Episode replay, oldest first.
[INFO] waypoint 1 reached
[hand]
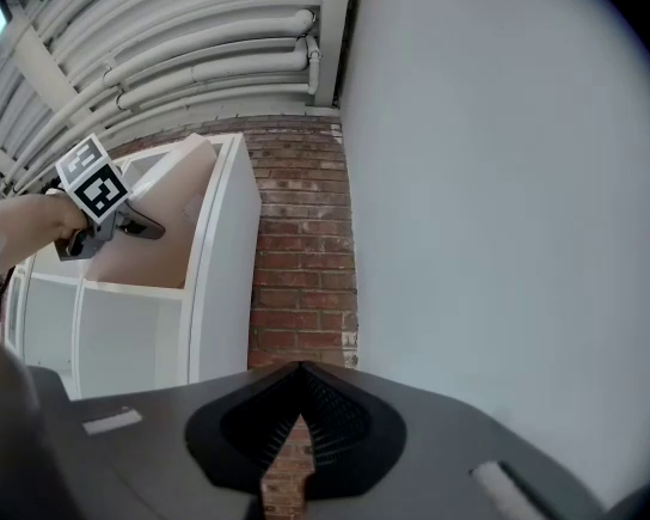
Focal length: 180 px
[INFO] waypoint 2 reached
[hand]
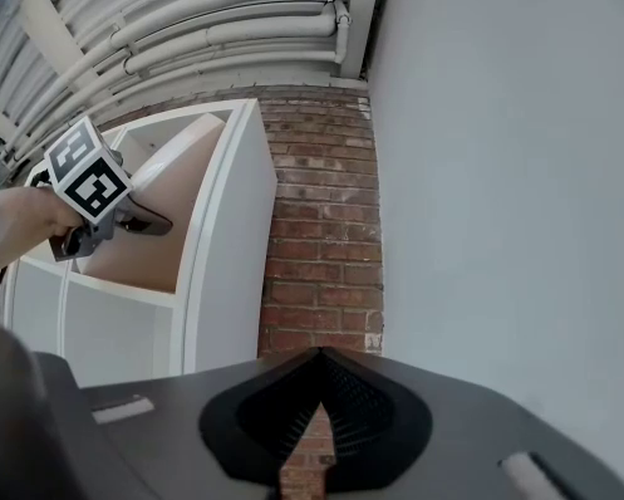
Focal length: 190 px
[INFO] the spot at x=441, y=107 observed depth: 0.232 m
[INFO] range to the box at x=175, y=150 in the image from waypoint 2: 0.238 m
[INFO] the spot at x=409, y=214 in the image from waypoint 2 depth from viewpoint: 0.365 m
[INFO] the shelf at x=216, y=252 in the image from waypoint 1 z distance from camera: 0.251 m
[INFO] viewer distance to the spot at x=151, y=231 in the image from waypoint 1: 0.235 m
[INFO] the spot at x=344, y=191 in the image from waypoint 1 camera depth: 0.668 m
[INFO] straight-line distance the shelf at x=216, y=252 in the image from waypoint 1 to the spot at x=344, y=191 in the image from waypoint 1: 0.541 m
